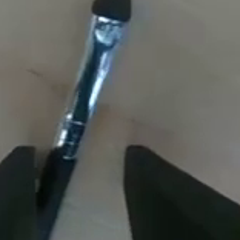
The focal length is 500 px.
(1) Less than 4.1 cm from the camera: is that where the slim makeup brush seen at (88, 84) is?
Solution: no
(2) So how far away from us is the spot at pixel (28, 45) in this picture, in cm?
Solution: Approximately 10 cm.
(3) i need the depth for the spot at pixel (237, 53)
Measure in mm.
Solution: About 102 mm from the camera.
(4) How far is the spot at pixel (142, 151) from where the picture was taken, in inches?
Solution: It's 4 in away.
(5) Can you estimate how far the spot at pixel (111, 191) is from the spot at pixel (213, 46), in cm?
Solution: The distance is about 4 cm.
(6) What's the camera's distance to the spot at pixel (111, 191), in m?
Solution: Roughly 0.11 m.
